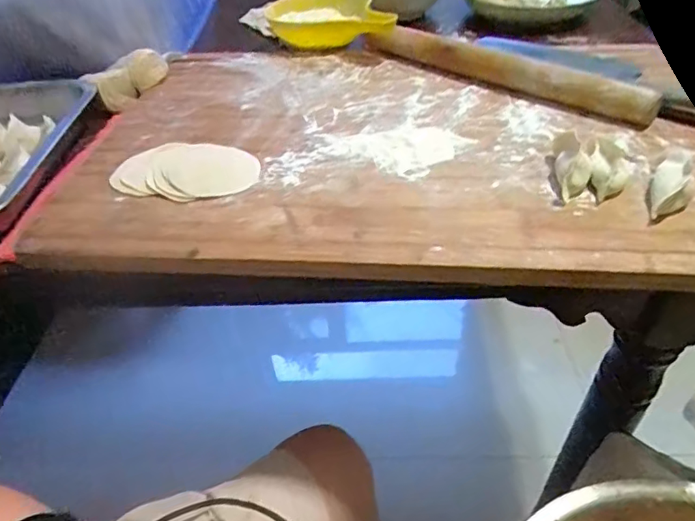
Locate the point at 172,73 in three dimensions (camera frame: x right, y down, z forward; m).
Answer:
(-0.213, -0.228, 0.627)

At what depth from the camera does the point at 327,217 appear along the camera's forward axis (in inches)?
15.90

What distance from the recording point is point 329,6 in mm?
740

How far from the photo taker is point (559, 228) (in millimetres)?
376

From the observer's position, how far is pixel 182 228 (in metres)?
0.403

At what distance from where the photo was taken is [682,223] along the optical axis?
0.367 meters

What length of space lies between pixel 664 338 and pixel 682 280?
21.5 centimetres

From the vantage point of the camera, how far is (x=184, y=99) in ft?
1.891

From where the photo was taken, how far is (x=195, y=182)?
0.438 metres

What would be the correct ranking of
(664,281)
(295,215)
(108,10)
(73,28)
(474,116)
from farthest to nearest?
(73,28) > (108,10) > (474,116) > (295,215) > (664,281)

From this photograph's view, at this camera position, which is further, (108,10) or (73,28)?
(73,28)

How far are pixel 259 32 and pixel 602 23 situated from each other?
478 mm

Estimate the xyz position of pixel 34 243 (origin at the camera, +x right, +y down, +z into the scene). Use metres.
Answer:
(-0.246, -0.013, 0.404)

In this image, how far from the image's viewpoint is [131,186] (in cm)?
44.4

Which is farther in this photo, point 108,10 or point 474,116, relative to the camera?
point 108,10

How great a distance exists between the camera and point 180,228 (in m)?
0.403

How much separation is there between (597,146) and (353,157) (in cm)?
20.3

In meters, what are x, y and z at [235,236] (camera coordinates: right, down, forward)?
(-0.086, -0.018, 0.394)

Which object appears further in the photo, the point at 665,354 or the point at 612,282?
the point at 665,354

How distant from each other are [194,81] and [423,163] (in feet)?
1.065

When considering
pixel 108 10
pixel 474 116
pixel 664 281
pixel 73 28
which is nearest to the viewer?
pixel 664 281

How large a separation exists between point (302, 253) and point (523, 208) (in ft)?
0.568

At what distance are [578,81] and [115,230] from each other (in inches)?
17.01
